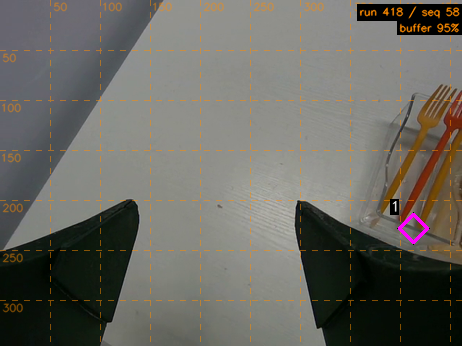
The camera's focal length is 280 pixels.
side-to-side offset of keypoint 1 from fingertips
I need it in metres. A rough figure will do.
Right: 0.20 meters.
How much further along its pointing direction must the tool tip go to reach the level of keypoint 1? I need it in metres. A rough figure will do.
About 0.06 meters.
